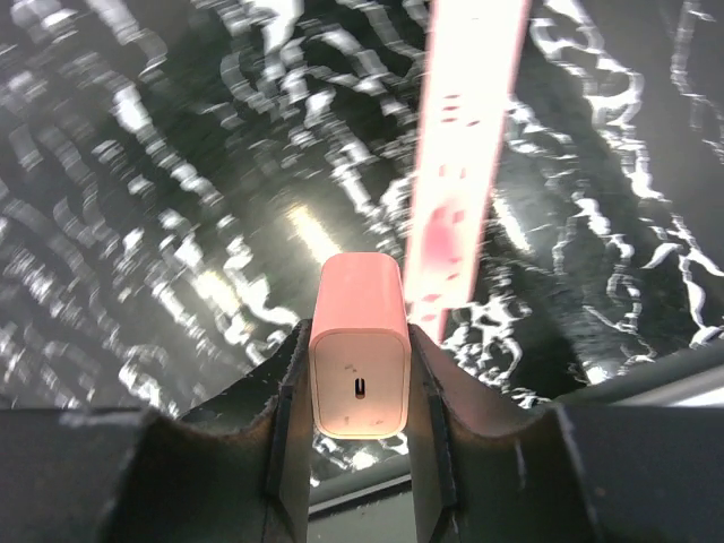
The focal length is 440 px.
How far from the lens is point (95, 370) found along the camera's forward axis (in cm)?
42.2

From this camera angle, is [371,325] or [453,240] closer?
[371,325]

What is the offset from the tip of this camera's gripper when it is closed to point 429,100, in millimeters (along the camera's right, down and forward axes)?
(37, -119, 100)

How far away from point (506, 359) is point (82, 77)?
37.0 centimetres

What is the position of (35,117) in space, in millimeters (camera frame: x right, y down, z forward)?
(-243, -117, 322)

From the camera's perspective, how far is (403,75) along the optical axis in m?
0.272

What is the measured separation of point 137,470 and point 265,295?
0.323 m

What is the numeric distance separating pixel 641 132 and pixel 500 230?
0.328 feet

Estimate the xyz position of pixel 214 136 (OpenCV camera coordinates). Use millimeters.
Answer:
(-106, -97, 307)

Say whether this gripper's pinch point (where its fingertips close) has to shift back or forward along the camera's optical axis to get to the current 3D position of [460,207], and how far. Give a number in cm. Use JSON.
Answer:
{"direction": "forward", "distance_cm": 12.6}

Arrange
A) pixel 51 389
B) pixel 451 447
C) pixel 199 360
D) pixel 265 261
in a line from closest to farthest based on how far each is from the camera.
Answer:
pixel 451 447
pixel 265 261
pixel 199 360
pixel 51 389

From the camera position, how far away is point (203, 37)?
0.921 feet

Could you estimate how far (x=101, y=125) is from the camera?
317mm

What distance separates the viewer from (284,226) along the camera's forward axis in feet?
1.074

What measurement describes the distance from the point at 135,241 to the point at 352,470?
0.930 ft

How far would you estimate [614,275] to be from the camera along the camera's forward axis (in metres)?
0.303

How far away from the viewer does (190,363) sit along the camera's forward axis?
1.309 feet

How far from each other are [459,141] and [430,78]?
0.039 m

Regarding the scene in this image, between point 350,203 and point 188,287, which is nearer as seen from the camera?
point 350,203

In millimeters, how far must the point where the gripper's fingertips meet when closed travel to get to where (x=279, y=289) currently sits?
212

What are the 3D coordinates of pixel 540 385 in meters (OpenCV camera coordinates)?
(0.138, 0.086, 0.350)

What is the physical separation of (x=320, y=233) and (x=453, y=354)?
14.1 cm

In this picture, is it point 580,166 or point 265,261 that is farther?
point 265,261

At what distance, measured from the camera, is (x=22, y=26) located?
0.972 ft

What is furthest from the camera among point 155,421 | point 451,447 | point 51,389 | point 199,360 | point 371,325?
point 51,389

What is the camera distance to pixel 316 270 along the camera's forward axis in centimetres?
33.8

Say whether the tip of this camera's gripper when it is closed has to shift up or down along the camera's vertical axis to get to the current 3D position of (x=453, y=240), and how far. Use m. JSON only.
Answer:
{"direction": "up", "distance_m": 0.042}
